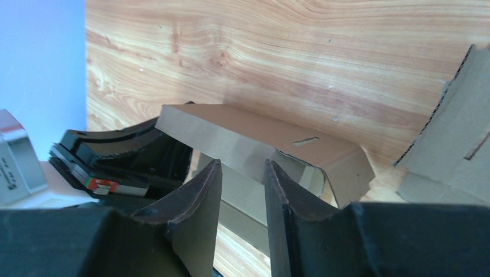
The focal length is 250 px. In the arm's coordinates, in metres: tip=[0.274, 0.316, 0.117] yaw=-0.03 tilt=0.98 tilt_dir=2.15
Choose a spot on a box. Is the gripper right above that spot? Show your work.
Box: at (235, 135)
Going straight down, the gripper lands at: (247, 162)
Gap right in the image ≈ -0.014 m
Gap up in the image ≈ 0.016 m
Image right, in the arm's axes = (cos(yaw), sin(yaw)) = (cos(-0.03), sin(-0.03)) = (1.000, -0.030)
Image up, in the arm's axes = (-sin(yaw), cos(yaw)) = (0.030, 1.000)
Move = gap right × image right + gap up × image up = -0.014 × (1.000, -0.030) + 0.016 × (0.030, 1.000) = (-0.014, 0.016) m
Target = tip + move = (0.274, 0.316) + (-0.014, 0.016) = (0.260, 0.332) m
Distance to move = √((-0.014)² + 0.016²) = 0.021 m
Lined up (within 0.02 m)? 0.021 ≥ 0.02, so no
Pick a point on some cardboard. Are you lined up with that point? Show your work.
Cardboard: at (444, 160)
Going straight down, the gripper lands at: (247, 162)
Gap right in the image ≈ 0.096 m
Gap up in the image ≈ -0.001 m
Image right, in the arm's axes = (cos(yaw), sin(yaw)) = (cos(-0.03), sin(-0.03)) = (1.000, -0.030)
Image up, in the arm's axes = (-sin(yaw), cos(yaw)) = (0.030, 1.000)
Move = gap right × image right + gap up × image up = 0.096 × (1.000, -0.030) + (-0.001) × (0.030, 1.000) = (0.096, -0.004) m
Target = tip + move = (0.274, 0.316) + (0.096, -0.004) = (0.370, 0.312) m
Distance to move = √(0.096² + (-0.004)²) = 0.096 m
Lined up (within 0.02 m)? 0.096 ≥ 0.02, so no
